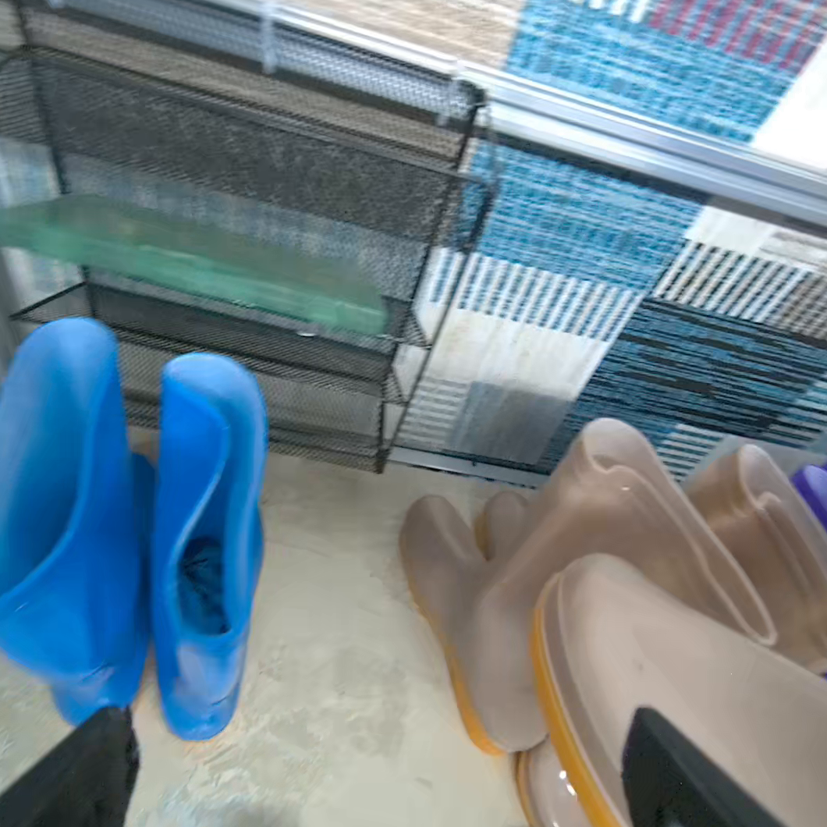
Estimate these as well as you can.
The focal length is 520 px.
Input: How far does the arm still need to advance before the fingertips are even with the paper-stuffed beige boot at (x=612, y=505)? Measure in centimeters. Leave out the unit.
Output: 22.1
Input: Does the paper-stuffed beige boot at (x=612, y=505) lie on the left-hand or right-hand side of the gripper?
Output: right
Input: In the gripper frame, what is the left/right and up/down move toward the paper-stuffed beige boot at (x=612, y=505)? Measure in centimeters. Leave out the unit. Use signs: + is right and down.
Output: [14.9, 10.0]
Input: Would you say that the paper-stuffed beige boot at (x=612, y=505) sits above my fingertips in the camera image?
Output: yes
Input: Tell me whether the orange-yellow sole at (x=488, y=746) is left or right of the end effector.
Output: right
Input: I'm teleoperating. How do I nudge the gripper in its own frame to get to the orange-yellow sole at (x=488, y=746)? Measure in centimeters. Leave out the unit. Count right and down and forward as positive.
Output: [9.3, 34.4, 23.3]
